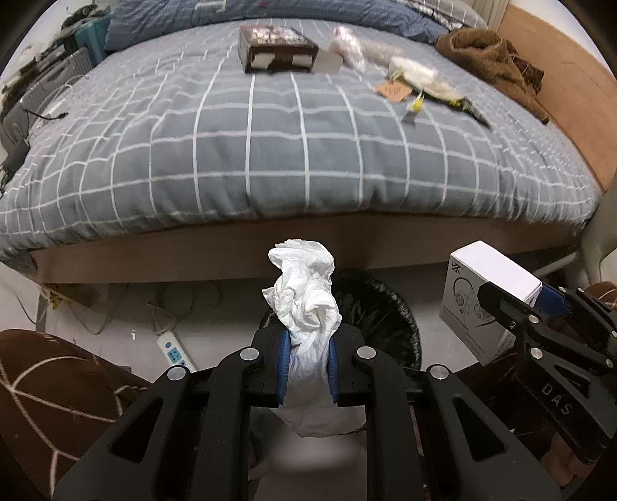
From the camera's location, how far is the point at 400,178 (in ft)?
0.657

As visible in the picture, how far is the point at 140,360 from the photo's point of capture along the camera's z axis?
510mm

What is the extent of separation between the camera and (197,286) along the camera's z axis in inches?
24.78

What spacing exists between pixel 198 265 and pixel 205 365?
0.354m

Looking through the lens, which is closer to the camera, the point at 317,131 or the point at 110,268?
the point at 317,131

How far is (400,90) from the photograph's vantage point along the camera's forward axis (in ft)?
0.702

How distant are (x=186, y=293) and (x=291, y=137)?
58.4 cm

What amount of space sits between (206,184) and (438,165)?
8.71 inches

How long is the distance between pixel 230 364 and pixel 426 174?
0.740 feet

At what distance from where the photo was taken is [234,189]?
188 millimetres

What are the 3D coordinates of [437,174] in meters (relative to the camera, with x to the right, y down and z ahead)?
(0.132, -0.079, 0.202)

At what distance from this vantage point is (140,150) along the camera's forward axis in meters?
0.168

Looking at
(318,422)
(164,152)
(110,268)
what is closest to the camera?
(318,422)

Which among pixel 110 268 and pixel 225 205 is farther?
pixel 110 268

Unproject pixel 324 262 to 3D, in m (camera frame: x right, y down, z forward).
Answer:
(0.009, 0.005, 0.122)

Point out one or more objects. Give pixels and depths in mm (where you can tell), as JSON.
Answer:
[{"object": "brown box", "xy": [274, 48]}, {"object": "clear plastic wrapper", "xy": [355, 44]}, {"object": "tag", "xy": [393, 89], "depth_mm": 216}, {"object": "brown patterned cushion", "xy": [50, 385]}, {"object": "brown garment", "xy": [498, 66]}, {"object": "grey checked bed", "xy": [270, 154], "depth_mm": 183}]

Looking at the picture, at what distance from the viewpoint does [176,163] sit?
0.175 metres

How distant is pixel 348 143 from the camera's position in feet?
0.626
